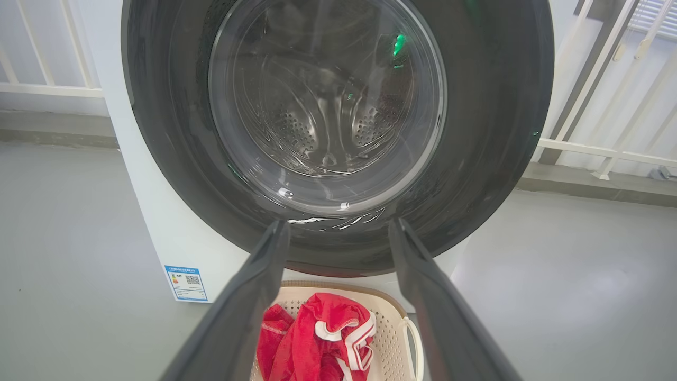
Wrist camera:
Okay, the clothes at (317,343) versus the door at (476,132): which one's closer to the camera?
door
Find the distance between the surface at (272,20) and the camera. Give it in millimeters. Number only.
320
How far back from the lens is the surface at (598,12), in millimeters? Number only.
1032
